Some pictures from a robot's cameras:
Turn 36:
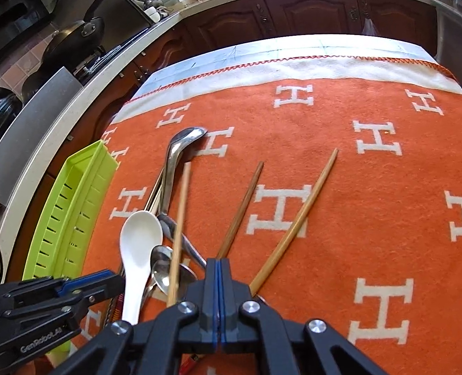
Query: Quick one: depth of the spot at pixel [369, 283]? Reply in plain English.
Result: The camera is 10.9 centimetres from the spot at pixel [369, 283].
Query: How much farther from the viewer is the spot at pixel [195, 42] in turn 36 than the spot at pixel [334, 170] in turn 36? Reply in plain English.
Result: It's 63.7 centimetres farther away.
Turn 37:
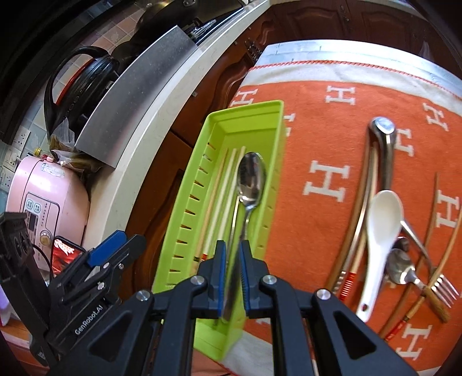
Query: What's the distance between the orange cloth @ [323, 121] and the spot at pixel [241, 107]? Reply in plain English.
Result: Looks like 11.3 centimetres.
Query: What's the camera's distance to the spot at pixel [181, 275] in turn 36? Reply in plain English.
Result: Maybe 15.3 centimetres.
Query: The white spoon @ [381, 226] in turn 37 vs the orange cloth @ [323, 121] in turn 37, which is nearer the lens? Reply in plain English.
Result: The white spoon sits closer.
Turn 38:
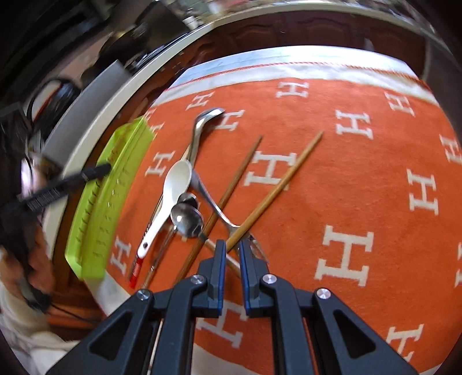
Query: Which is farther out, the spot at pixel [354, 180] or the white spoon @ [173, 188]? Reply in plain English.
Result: The white spoon @ [173, 188] is deeper.
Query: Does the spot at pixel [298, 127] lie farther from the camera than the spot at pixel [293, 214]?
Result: Yep
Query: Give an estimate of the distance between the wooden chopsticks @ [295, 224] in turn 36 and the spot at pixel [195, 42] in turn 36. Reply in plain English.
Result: I'd say 96.8 centimetres.
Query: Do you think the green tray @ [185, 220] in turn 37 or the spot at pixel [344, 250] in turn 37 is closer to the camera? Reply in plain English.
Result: The spot at pixel [344, 250] in turn 37, by the look of it.
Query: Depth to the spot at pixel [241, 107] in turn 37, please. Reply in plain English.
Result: That's 21.6 centimetres.
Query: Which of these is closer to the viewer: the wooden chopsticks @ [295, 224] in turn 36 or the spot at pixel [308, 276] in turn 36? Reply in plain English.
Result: The spot at pixel [308, 276] in turn 36, I think.
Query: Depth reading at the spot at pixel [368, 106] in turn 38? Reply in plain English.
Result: It's roughly 15.6 centimetres from the lens.
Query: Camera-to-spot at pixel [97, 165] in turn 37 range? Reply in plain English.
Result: The camera is 28.5 centimetres from the spot at pixel [97, 165] in turn 37.
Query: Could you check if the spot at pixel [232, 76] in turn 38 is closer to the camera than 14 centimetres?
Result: Nope
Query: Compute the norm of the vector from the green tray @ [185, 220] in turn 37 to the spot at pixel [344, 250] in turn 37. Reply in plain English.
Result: roughly 19.0 centimetres
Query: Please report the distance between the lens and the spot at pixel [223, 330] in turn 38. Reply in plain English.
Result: Its depth is about 12.3 centimetres.
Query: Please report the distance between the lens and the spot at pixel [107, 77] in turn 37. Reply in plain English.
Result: Maybe 26.6 centimetres.
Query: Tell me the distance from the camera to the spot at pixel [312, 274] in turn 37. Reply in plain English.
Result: Its depth is about 15.2 centimetres.
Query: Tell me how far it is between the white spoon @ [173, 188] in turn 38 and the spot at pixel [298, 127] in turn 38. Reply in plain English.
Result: Roughly 16.6 centimetres in a straight line.
